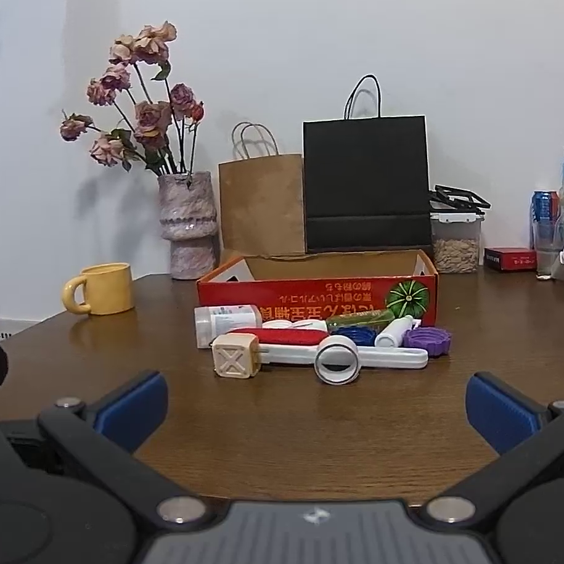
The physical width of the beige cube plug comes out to 5.1 cm.
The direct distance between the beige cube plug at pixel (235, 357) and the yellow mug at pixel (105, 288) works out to 39.3 cm.
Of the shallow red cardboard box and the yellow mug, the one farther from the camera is the yellow mug.
